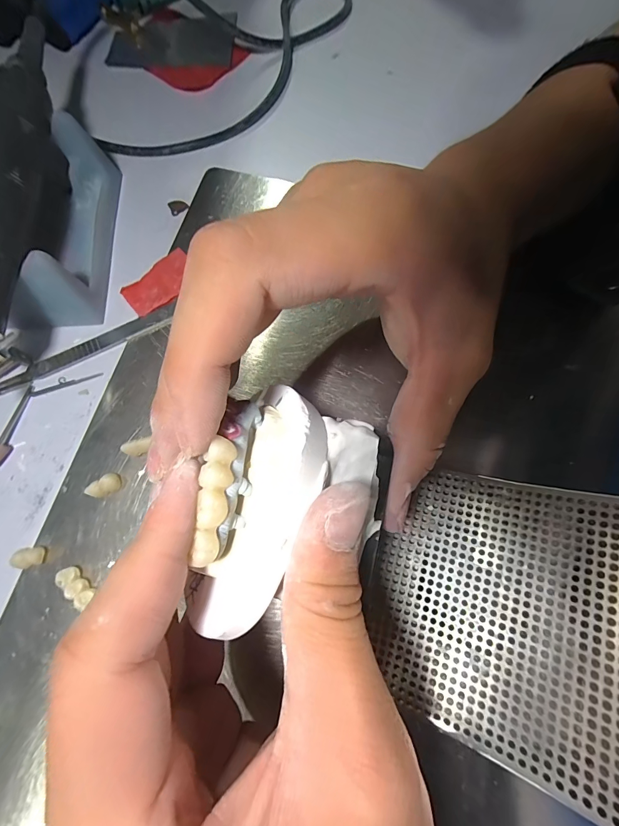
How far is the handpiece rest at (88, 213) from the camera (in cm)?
19.5
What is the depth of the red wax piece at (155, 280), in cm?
20.4
